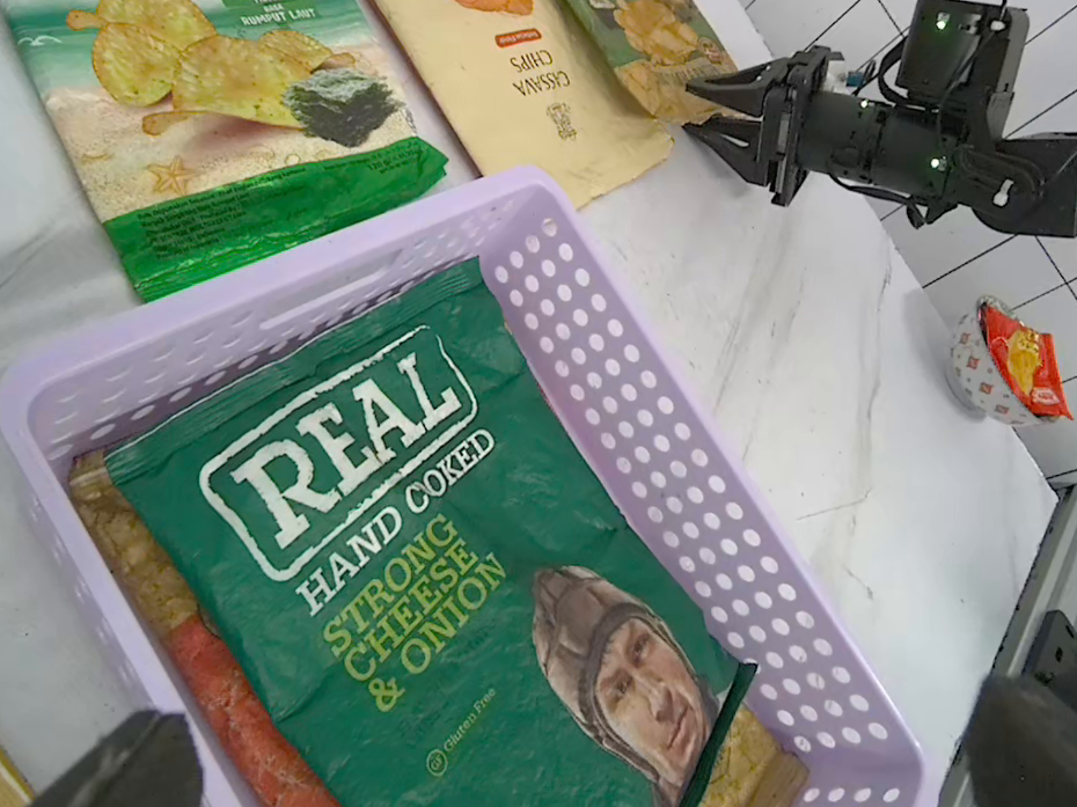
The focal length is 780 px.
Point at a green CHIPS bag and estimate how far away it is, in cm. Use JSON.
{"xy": [471, 645], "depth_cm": 30.4}
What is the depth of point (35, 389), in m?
0.22
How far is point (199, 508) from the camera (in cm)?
27.1
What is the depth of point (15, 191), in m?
0.32
